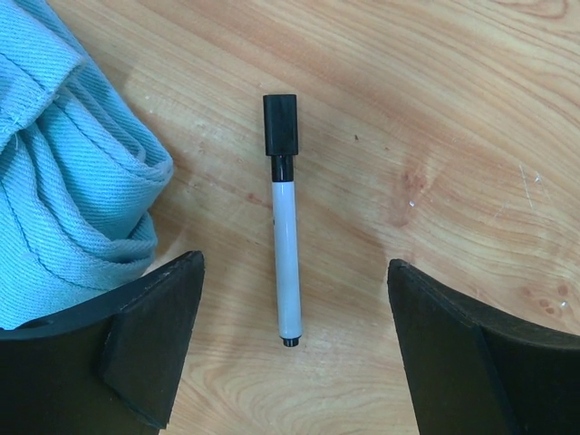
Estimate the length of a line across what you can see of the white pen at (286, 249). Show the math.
True size ≈ 10.3 cm
Endpoints: (279, 95), (291, 346)
Size in the image = √((291 - 279)² + (346 - 95)²) = 251 px
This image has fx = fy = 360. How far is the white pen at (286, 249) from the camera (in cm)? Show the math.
Distance from the camera = focal length · true size / size in the image = 360 · 10.3 / 251 = 14.8 cm
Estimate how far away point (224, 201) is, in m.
0.150
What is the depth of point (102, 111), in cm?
13.0
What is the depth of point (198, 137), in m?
0.145
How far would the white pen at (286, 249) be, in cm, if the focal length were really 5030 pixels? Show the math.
Distance from the camera = focal length · true size / size in the image = 5030 · 10.3 / 251 = 206.4 cm
